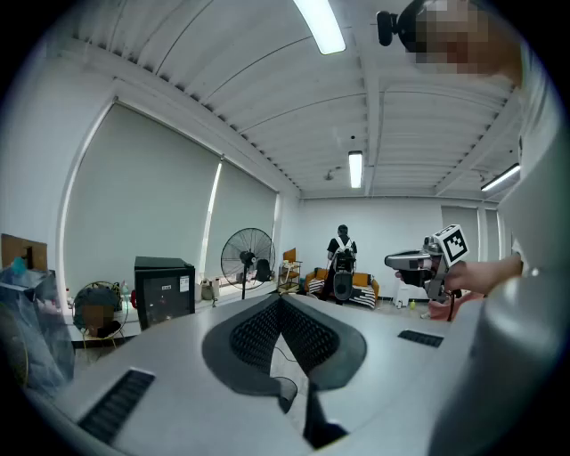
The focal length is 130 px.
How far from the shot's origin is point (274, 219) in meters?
3.36

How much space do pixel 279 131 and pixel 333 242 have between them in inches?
77.16

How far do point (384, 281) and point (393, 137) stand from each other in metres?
3.10

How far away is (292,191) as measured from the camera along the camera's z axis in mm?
3685

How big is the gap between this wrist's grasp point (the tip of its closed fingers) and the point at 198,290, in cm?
191.2

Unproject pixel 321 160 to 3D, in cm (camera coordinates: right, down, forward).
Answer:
(79.6, -131.6, 243.7)

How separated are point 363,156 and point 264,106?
1.84 m

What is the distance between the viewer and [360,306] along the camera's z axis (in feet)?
7.81

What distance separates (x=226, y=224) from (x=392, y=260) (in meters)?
2.21

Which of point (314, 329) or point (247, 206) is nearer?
point (314, 329)

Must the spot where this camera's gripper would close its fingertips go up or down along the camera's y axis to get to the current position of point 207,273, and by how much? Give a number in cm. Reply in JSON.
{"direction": "down", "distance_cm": 66.2}

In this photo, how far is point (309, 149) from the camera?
2.15m

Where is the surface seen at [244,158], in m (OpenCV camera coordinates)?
(-0.661, -1.236, 2.198)

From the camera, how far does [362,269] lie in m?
3.03

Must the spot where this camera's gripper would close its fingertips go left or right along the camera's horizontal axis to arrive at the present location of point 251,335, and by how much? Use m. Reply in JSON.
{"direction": "left", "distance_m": 0.026}

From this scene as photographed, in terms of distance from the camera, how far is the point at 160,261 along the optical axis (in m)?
0.74

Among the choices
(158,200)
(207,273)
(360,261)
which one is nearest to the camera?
(158,200)

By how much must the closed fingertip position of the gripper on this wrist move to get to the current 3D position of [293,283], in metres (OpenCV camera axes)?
(0.311, 1.468, 3.345)

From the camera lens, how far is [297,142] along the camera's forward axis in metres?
1.99

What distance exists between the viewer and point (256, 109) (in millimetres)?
1391

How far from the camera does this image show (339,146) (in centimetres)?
192.9

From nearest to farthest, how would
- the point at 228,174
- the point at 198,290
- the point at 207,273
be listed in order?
1. the point at 198,290
2. the point at 207,273
3. the point at 228,174

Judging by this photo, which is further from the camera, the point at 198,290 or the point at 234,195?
the point at 234,195

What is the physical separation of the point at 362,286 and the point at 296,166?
122.98 inches

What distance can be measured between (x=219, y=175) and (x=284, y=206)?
1.81 metres

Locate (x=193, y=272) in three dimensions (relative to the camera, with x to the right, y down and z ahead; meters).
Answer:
(-0.591, 0.302, 0.788)

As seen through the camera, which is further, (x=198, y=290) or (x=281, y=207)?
(x=281, y=207)
